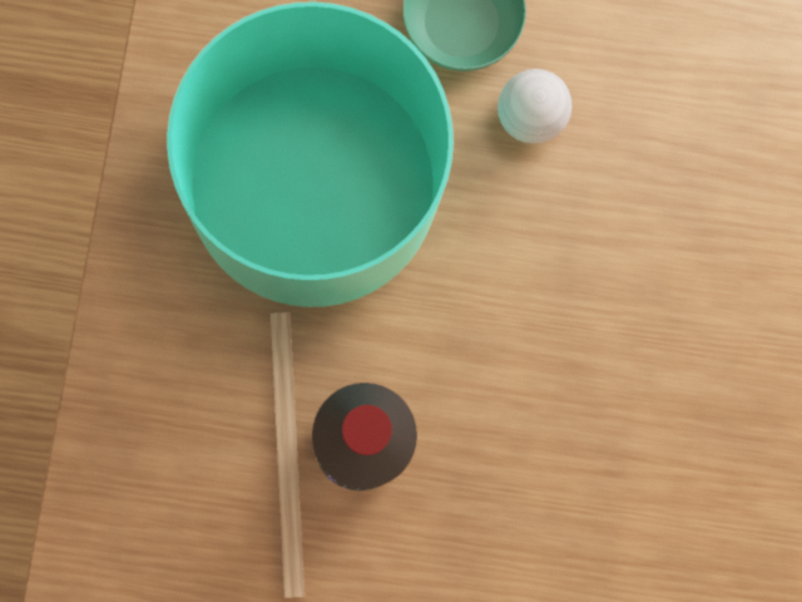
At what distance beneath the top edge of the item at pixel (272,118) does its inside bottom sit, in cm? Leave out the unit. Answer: 13.0
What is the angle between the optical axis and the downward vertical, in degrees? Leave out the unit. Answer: 9
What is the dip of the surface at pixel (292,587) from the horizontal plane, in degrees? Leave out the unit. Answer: 0
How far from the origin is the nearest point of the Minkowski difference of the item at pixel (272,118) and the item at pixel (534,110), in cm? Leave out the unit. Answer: 5.4
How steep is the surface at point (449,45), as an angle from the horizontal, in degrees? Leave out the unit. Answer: 1
